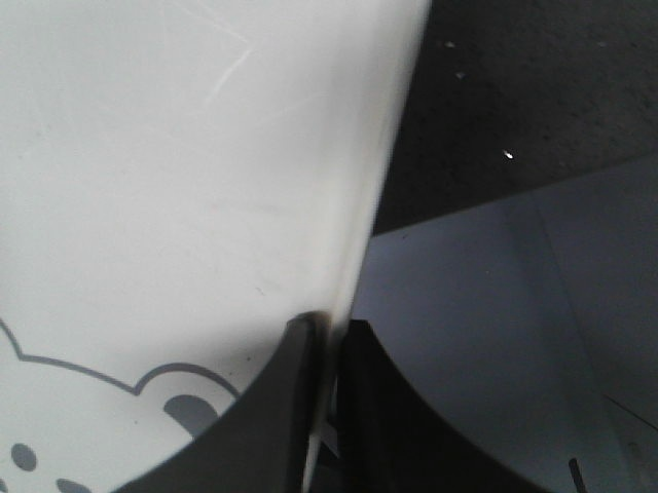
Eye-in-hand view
Between the spot at <51, 399> and the spot at <229, 437>, the object deeper in the scene is the spot at <51, 399>.
Looking at the spot at <485, 176> and the spot at <14, 385>, the one further back is the spot at <485, 176>.
The estimated depth of the spot at <151, 453> from the camera is 14.0 cm.
Seen from the camera, the spot at <344, 70> lies at a depth of 10.5 cm.
